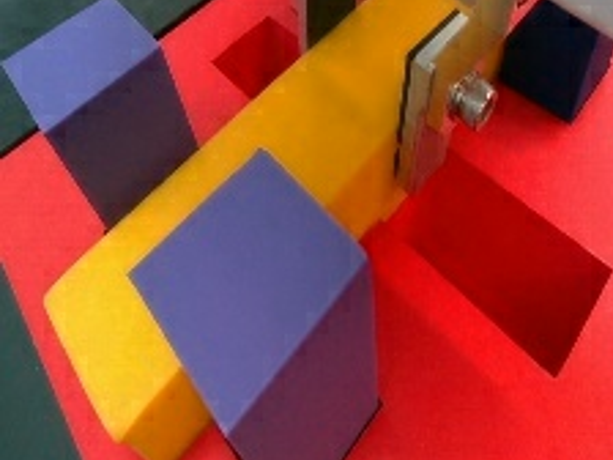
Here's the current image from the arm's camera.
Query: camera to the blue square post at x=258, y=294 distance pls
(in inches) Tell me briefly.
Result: The z-distance from the camera to the blue square post at x=258, y=294 is 2.8 inches.
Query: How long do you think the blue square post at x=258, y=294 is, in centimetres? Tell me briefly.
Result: Measured end to end, the blue square post at x=258, y=294 is approximately 5.7 centimetres.
